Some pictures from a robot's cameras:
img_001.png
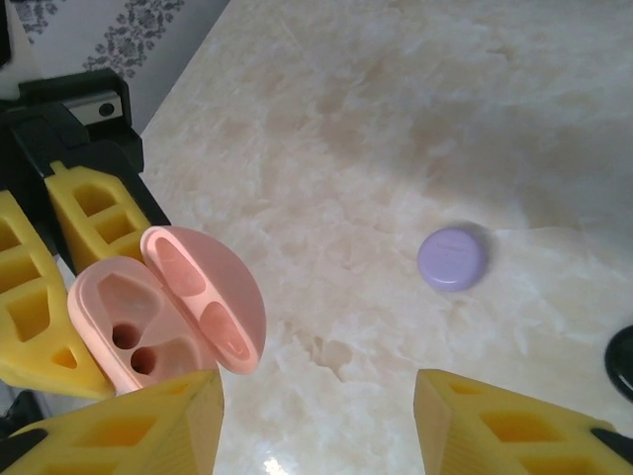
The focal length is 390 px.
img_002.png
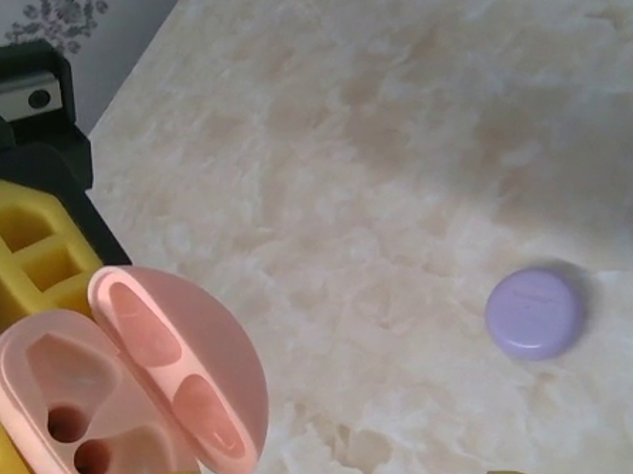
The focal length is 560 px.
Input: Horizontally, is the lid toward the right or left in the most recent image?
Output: Left
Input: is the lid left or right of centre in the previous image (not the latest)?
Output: Left
